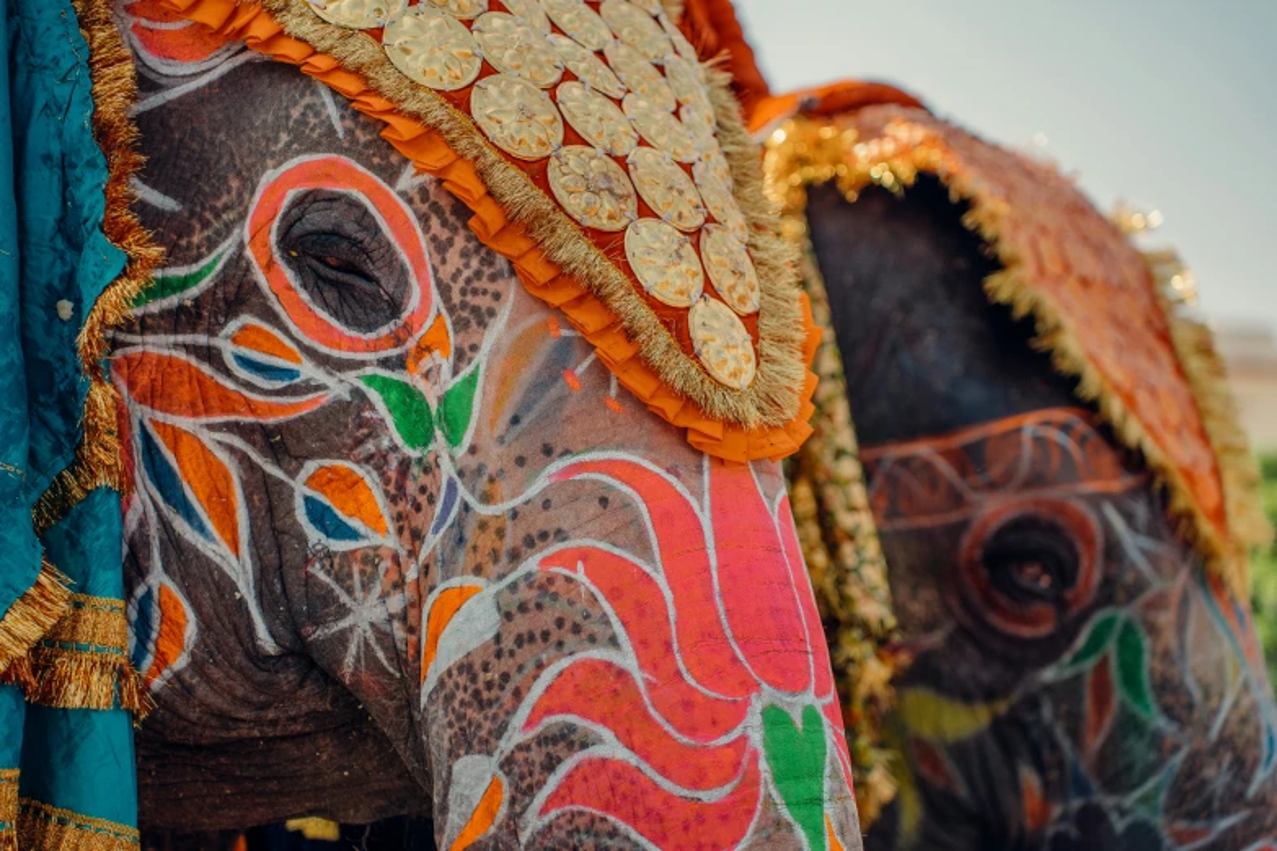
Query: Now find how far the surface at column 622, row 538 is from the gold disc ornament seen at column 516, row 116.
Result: roughly 0.34m
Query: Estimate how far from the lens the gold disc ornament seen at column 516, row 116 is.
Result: roughly 1.67m
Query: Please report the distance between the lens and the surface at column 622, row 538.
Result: roughly 1.60m
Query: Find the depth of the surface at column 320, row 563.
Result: roughly 1.71m
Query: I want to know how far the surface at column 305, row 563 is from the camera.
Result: roughly 1.72m
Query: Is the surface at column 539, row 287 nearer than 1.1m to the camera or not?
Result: no
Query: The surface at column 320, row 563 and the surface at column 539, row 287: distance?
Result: roughly 0.28m
